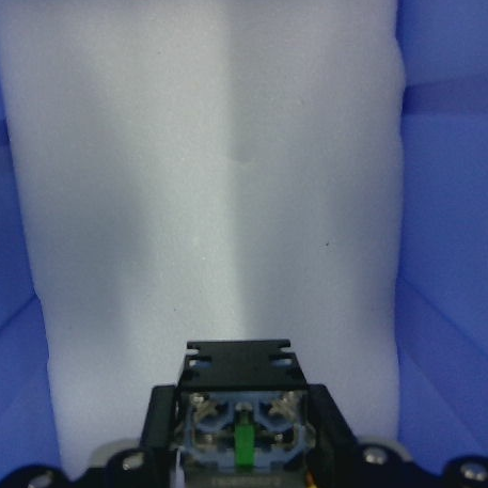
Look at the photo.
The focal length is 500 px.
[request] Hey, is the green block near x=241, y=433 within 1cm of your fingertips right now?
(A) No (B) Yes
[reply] (A)
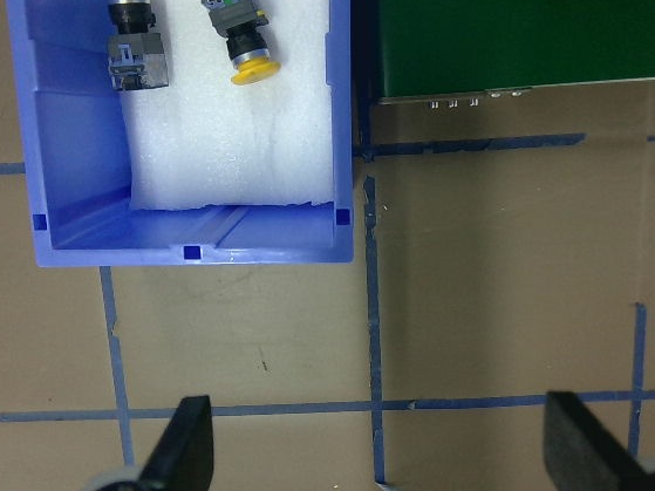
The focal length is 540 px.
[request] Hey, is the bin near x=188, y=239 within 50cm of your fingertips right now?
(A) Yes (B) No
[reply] (A)
